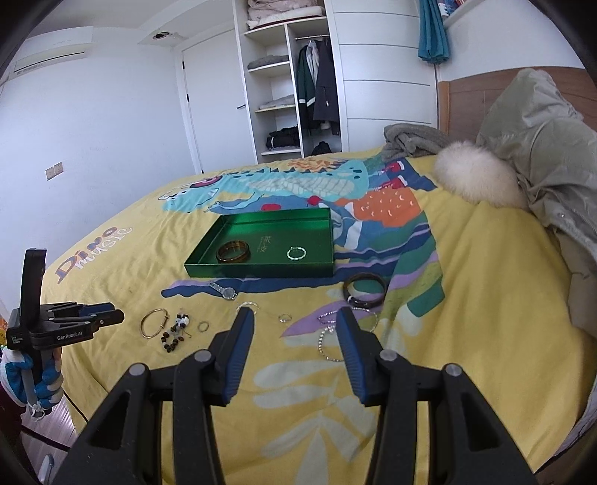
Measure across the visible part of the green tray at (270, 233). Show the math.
True size ~ 31.2 cm
Edges: (198, 244), (333, 242)
Size in pixels = sqrt((333 - 198)**2 + (244 - 242)**2) = 135 px
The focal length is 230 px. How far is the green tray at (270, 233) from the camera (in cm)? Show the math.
Distance = focal length * true size / size in pixels = 230 * 31.2 / 135 = 53.2 cm
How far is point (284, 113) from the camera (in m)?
1.942
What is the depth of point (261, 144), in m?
1.789
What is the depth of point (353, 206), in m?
0.585
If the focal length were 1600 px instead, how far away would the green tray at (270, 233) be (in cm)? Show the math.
Distance = focal length * true size / size in pixels = 1600 * 31.2 / 135 = 369.8 cm
